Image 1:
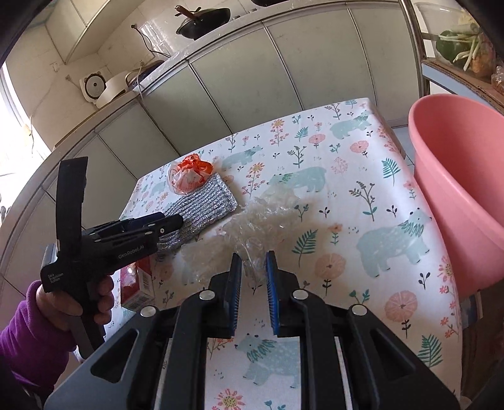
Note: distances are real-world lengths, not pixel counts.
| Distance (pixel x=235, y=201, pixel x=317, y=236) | 10.3 centimeters |
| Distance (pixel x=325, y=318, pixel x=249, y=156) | 24.2 centimeters |
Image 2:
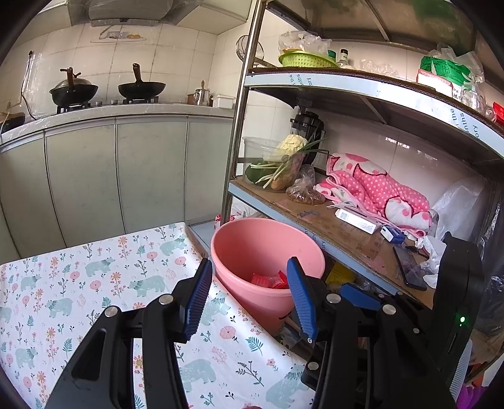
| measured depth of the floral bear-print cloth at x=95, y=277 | 25.1 centimeters |
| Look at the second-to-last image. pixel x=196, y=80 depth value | 77.0 centimeters |
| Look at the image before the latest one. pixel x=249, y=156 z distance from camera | 27.1 centimeters |
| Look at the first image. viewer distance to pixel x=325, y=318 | 6.1 centimeters |
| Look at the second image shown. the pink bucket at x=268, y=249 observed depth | 47.7 centimeters |
